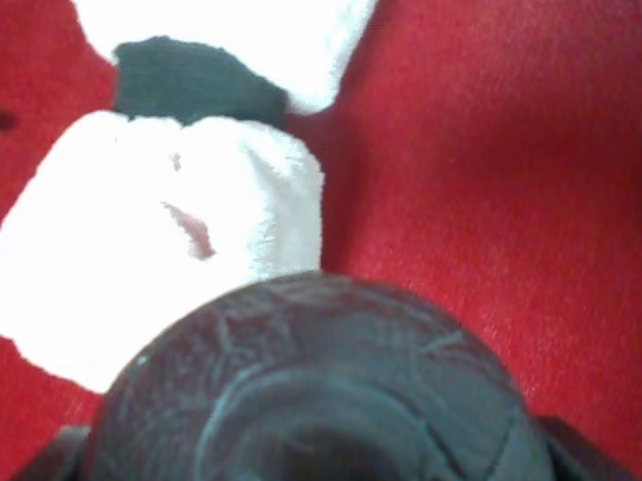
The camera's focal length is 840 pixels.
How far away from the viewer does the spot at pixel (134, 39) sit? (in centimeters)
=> 27.2
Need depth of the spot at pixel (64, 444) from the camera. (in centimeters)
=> 9.9
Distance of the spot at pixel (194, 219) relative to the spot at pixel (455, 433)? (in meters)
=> 0.165
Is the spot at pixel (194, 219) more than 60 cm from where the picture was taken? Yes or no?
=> no
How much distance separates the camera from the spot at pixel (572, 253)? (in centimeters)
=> 34.4
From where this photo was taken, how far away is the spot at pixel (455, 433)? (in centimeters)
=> 8.7
